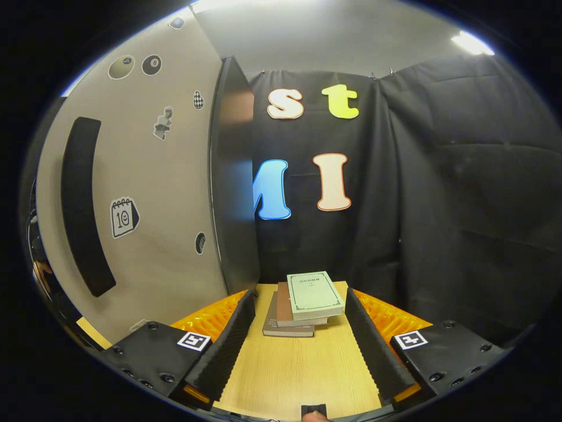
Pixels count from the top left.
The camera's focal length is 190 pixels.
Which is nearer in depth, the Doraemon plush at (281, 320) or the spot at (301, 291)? The camera can't see the Doraemon plush from here.
Does this frame include the cabinet door? Return a boolean. true
Distance, the spot at (191, 302) to the spot at (160, 194)? The direct distance between the spot at (191, 302) and the spot at (160, 194) works out to 19.7 cm.
From this vantage point, how far off is the spot at (398, 289)? From the lens, the spot at (398, 289) is about 67.2 cm away.
